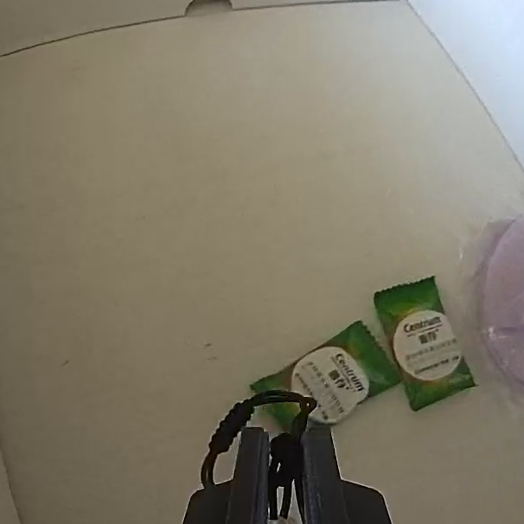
(1) Would lifting the white cardboard box at (114, 195) straight up in the picture leave it on the left side of the image?
Solution: yes
(2) To hide the packet at (412, 316), which half of the photo should you cover, the right or left?
Solution: right
